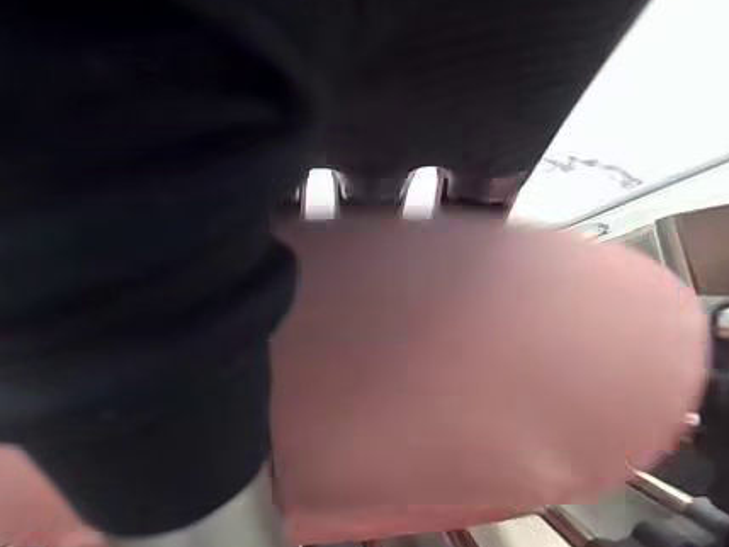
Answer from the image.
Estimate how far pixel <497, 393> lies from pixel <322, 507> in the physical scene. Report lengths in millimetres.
I'd say 40 mm.

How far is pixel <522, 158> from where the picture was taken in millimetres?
Approximately 86 mm.

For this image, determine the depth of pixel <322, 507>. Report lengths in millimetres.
Depth: 95 mm.

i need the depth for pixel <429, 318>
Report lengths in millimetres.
Its depth is about 96 mm.

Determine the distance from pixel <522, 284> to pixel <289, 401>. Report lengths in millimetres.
It comes to 48 mm.

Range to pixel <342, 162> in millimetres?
84 mm or so.

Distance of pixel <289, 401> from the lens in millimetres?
About 90 mm from the camera.

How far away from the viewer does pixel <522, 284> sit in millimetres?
The depth is 100 mm.

